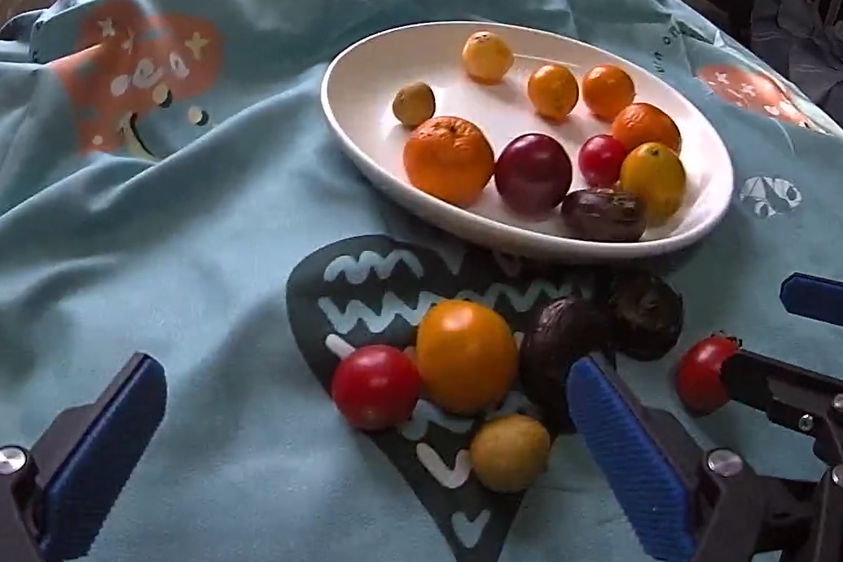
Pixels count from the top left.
Given the location of the red tomato near column 374, row 385, what camera-frame translation (left/right, up/down, forward/back) would bring the orange fruit near column 465, row 355 to it? (Unit: centimetres) No need to be exact.

Left 3 cm, down 1 cm, back 0 cm.

Does the red tomato near column 374, row 385 have a width above 6 cm? Answer yes or no.

No.

